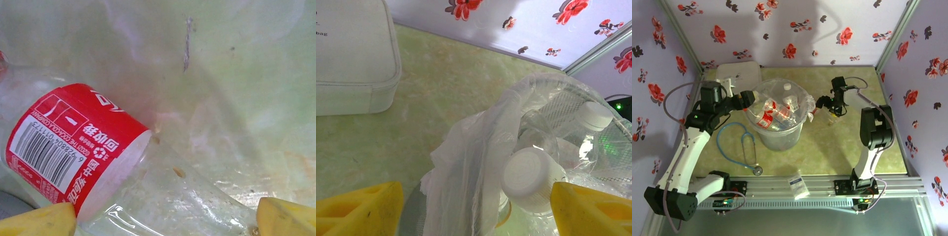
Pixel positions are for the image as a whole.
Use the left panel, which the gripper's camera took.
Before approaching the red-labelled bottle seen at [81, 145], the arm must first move 43 mm to the left and 21 mm up.
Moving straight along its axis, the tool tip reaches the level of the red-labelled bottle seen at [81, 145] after 22 mm.
